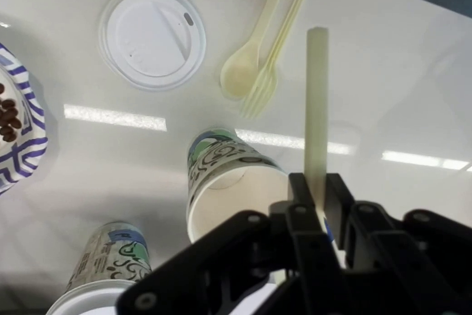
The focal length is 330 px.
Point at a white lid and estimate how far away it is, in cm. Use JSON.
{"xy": [152, 27], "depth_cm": 28.0}
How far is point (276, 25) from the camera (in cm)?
32.7
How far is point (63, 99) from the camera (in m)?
0.296
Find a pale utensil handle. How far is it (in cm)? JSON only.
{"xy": [317, 34], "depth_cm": 15.9}
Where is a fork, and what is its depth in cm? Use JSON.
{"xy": [263, 89], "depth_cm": 33.7}
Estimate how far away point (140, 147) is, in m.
0.334
